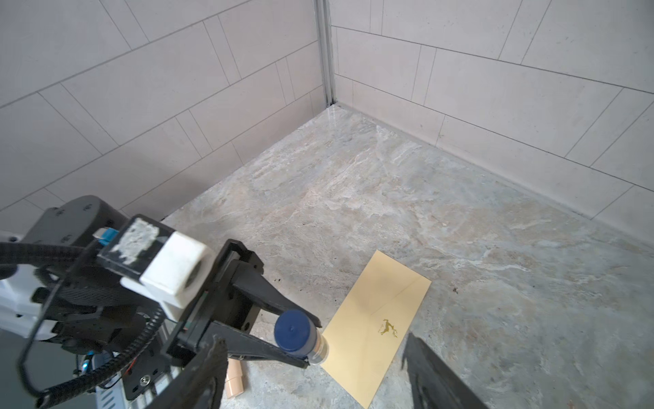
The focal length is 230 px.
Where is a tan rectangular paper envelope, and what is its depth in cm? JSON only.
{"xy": [364, 333], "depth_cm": 38.5}
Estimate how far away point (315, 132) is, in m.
0.72
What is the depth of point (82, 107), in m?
0.46
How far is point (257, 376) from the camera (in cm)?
37.4
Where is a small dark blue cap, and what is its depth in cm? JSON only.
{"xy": [296, 335], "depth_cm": 15.1}
